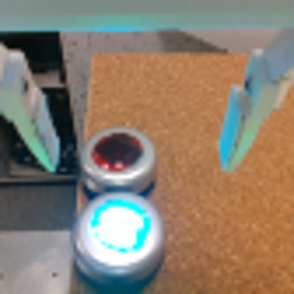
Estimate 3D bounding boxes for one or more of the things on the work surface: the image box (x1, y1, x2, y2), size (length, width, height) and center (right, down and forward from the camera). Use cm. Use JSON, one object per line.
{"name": "silver push button light", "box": [74, 192, 164, 284], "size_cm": [6.3, 6.1, 4.2], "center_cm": [-2.0, 7.1, 27.6]}
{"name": "silver button with red top", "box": [80, 126, 158, 192], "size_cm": [6.2, 6.0, 4.1], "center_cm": [-2.3, 1.9, 32.3]}

